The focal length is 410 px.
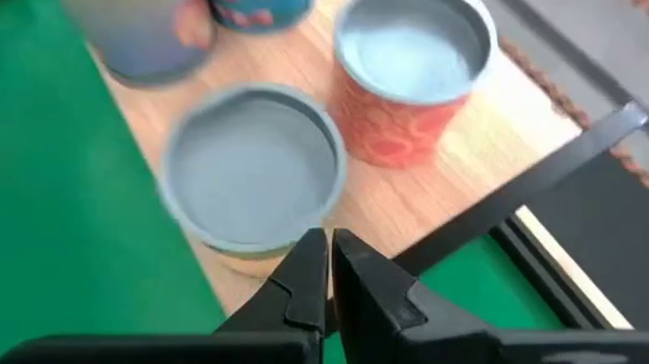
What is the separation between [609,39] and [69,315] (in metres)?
1.778

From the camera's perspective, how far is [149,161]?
198 millimetres

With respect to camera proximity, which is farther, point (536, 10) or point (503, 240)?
point (536, 10)

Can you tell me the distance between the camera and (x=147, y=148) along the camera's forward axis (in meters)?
0.201

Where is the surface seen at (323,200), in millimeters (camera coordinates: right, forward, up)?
(0, 132, -6)

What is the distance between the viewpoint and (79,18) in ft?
0.563

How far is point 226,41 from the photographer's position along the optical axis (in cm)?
23.0

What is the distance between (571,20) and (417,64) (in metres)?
1.674

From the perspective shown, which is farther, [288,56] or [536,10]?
[536,10]

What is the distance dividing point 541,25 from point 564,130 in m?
1.537

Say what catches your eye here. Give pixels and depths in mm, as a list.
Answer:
- red can (412, 65): 167 mm

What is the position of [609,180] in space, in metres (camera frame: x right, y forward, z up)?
(0.844, 1.264, 0.004)

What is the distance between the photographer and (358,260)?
0.085m

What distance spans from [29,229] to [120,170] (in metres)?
0.088

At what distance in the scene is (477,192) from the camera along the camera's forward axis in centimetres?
19.7

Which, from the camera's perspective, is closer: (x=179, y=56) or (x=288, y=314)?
(x=288, y=314)

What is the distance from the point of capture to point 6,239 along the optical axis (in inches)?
12.65

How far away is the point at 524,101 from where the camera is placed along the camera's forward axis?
0.219 meters
